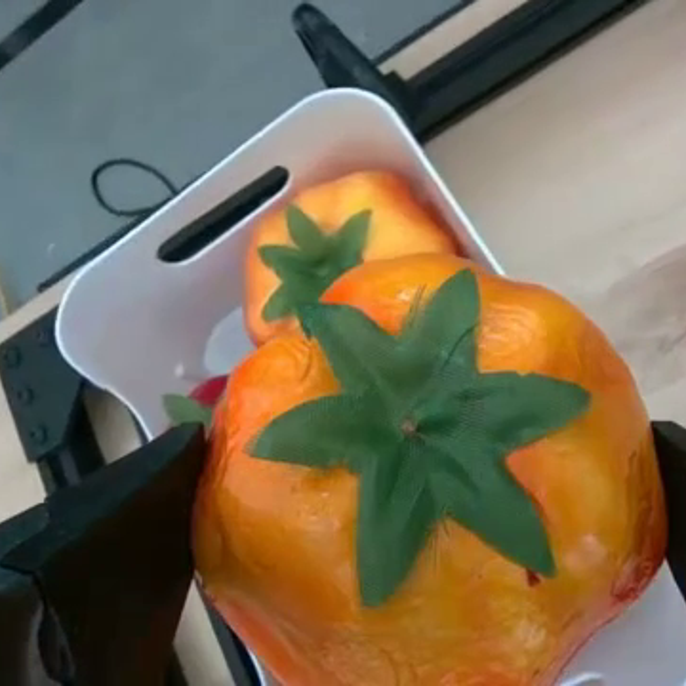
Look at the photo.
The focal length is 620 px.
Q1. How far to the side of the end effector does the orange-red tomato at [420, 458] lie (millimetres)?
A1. left: 3 mm

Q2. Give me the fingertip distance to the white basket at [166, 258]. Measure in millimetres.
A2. 152 mm

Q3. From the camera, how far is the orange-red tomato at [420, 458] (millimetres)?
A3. 81 mm

